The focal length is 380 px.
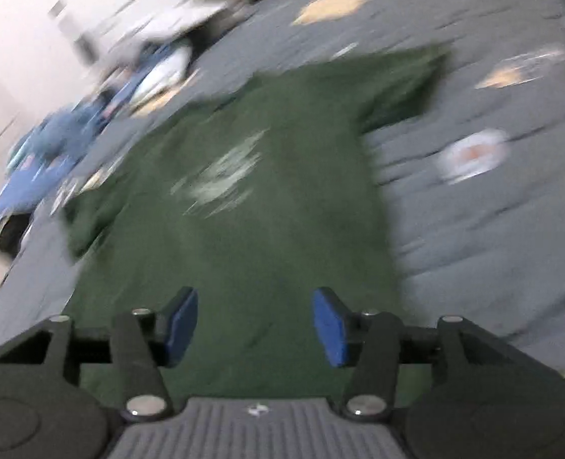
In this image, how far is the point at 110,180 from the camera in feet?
2.218

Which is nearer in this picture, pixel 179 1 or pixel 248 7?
pixel 248 7

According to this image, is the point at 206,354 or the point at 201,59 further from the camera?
the point at 201,59

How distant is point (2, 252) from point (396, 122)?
135.0 cm

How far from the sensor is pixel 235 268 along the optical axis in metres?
0.386

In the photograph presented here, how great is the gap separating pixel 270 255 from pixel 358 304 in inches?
4.45

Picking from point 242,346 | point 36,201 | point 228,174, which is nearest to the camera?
point 242,346

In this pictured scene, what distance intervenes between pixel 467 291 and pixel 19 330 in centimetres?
68.9

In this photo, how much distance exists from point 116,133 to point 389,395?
1080 mm

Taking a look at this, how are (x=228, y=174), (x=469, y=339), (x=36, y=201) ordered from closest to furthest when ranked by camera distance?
(x=469, y=339) → (x=228, y=174) → (x=36, y=201)

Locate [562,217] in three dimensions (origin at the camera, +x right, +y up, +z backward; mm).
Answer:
(236, 5, -247)

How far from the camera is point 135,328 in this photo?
0.289 ft

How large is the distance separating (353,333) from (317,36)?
799 millimetres

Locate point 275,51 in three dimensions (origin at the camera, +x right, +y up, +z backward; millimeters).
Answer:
(-12, 419, -806)

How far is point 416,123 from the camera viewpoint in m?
0.412

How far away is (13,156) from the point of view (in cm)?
114.9

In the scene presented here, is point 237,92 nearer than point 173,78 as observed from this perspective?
Yes

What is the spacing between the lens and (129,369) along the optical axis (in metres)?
0.072

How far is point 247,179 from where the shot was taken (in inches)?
18.95

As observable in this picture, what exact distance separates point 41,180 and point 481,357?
1255 mm

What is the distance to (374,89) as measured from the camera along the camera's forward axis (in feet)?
1.507

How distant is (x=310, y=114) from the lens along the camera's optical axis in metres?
0.501

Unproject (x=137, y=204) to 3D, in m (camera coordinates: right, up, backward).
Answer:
(-0.228, 0.039, -0.555)
